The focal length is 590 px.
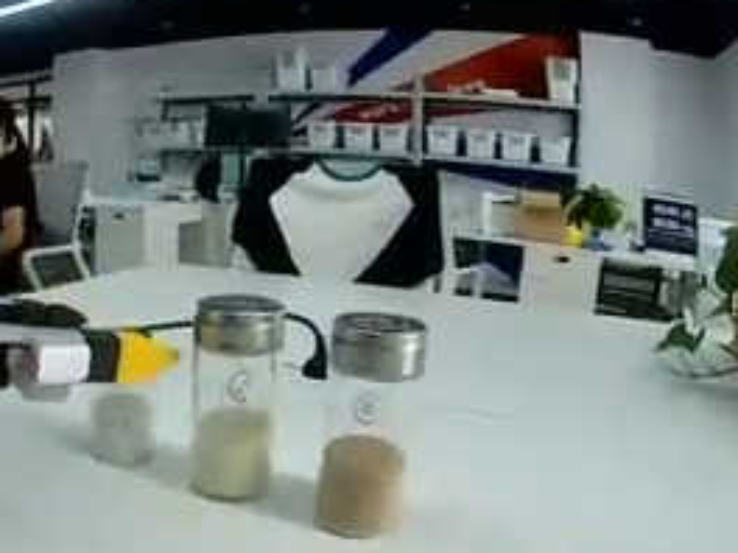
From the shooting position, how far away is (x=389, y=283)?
123.7 cm

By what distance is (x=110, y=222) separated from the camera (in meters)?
3.32

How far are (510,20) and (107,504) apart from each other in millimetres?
5396

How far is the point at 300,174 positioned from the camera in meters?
1.34

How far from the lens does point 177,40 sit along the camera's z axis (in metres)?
5.31

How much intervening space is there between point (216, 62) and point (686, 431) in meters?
5.55

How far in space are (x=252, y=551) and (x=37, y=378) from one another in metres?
0.15

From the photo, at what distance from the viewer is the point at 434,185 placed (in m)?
1.29

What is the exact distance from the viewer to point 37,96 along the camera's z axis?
4.80 m

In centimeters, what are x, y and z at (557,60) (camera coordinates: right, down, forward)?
(172.0, -182.1, 468.3)

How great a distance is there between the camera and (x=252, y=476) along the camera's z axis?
342 millimetres

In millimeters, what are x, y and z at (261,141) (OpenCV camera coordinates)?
(-695, -916, 3852)

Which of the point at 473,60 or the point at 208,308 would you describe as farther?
the point at 473,60

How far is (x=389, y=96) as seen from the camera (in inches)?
202.09

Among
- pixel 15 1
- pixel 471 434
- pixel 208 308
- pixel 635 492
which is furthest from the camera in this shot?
pixel 15 1

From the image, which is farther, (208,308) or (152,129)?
(152,129)

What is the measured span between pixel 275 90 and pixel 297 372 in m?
5.03

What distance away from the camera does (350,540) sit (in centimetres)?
31.6

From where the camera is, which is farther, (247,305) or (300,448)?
(300,448)

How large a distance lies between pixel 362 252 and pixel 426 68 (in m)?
4.35

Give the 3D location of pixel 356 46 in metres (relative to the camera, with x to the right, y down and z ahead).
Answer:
(-0.021, -2.161, 5.295)

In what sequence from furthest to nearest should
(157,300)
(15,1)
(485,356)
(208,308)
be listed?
(15,1)
(157,300)
(485,356)
(208,308)

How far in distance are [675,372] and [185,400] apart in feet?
2.14
